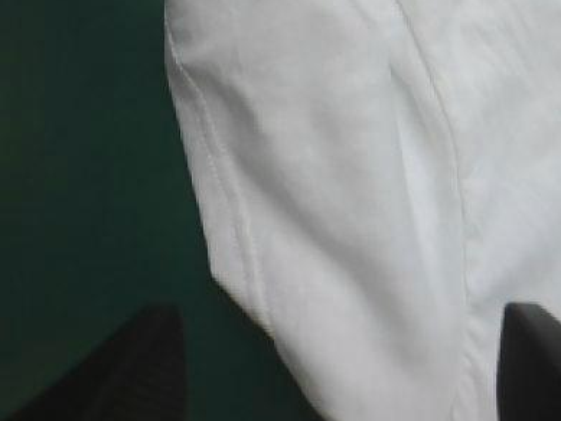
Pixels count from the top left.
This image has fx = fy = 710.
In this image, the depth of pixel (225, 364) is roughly 255 millimeters.
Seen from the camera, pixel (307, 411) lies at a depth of 250 millimeters.
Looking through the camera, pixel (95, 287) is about 265 millimeters away.
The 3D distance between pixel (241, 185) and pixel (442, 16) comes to 96 millimeters.
